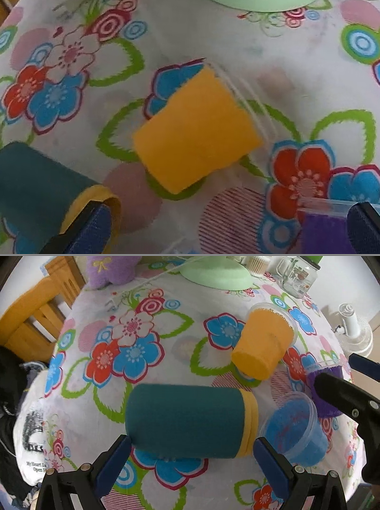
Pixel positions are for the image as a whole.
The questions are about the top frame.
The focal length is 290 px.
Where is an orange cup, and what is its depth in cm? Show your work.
Location: (198, 139)
Opposite edges: (147, 171), (238, 101)
Apparent size = √((238 − 147)² + (171 − 101)²) = 115 px
True size ≈ 7.2 cm
Distance from the camera = focal length × true size / apparent size = 290 × 7.2 / 115 = 18.2 cm
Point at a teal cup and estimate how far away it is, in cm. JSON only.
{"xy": [43, 195], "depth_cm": 15.8}
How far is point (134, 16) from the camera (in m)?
0.302
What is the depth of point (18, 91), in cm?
26.2
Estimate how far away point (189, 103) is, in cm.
18.0
